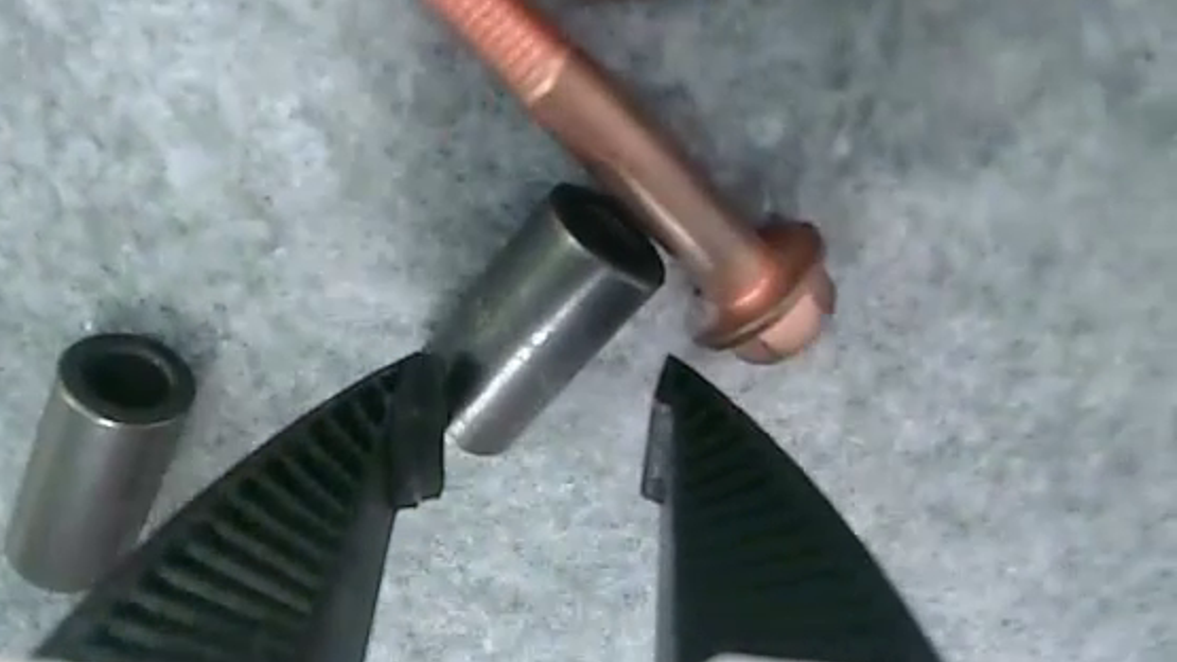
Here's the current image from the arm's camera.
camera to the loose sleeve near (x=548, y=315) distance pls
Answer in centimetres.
11.0 centimetres
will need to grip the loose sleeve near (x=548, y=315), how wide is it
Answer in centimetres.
1.6 centimetres
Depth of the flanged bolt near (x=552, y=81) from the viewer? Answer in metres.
0.109 metres
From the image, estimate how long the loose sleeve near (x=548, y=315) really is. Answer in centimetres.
3.2 centimetres
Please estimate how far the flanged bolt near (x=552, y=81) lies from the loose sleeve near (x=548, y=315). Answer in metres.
0.027 metres
